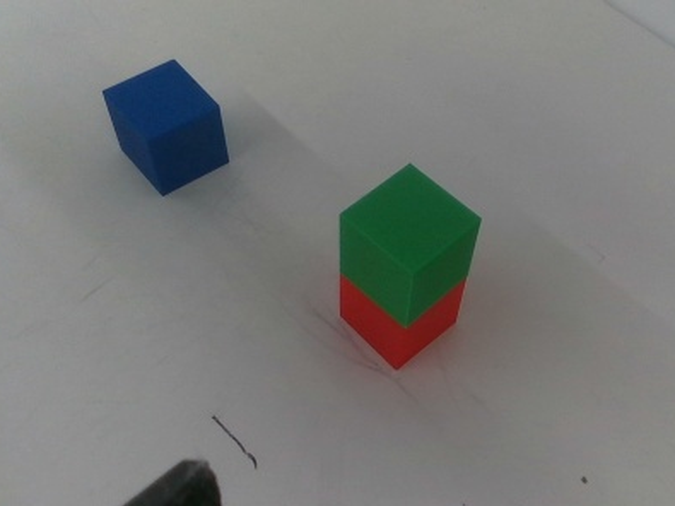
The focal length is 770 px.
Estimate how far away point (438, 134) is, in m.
0.533
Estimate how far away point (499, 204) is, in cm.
50.9
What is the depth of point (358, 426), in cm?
42.3
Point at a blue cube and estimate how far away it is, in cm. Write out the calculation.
Location: (166, 113)
Opposite edges: (143, 75), (195, 178)
Apparent size = √((195 − 143)² + (178 − 75)²) = 115 px
Physical size ≈ 6.8 cm
Distance = focal length × physical size ÷ apparent size = 770 × 6.8 ÷ 115 = 45.5 cm
